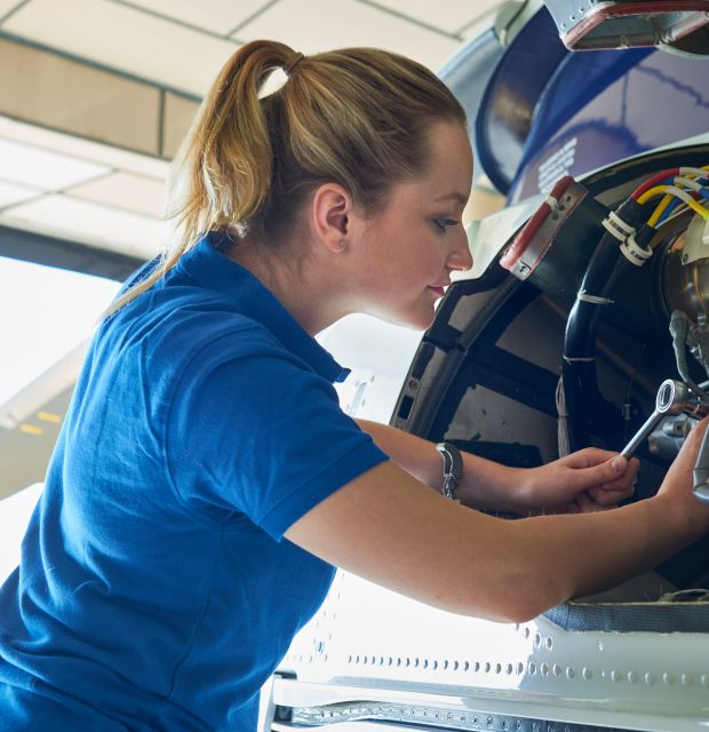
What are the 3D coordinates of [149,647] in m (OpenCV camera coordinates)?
(-0.18, 0.25, 0.97)

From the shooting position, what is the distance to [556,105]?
1.92 meters

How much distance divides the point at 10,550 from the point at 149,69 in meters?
3.76

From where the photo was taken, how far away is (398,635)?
1.38m

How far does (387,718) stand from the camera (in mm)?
1363

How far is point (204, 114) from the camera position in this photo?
1.15 meters

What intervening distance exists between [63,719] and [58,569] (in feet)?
0.44

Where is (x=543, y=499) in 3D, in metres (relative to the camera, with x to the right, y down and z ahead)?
(0.22, 0.16, 1.32)

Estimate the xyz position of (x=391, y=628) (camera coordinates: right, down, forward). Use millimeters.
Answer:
(47, 330, 1401)

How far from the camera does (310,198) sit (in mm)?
1076

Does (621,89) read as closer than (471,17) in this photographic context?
Yes

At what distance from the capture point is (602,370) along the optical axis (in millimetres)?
1566

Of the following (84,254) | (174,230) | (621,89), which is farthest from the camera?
(84,254)

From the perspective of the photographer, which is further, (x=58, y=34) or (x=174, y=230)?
(x=58, y=34)

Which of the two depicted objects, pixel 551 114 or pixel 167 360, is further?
pixel 551 114

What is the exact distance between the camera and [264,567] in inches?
39.6

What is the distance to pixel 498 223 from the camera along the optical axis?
1.56m

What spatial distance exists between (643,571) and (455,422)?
545mm

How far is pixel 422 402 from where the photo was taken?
1.58m

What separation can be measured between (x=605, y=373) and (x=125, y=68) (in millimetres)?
4032

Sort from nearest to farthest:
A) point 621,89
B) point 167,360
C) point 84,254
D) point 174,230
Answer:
1. point 167,360
2. point 174,230
3. point 621,89
4. point 84,254

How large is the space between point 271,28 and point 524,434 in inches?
131

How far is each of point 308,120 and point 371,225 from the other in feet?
0.40
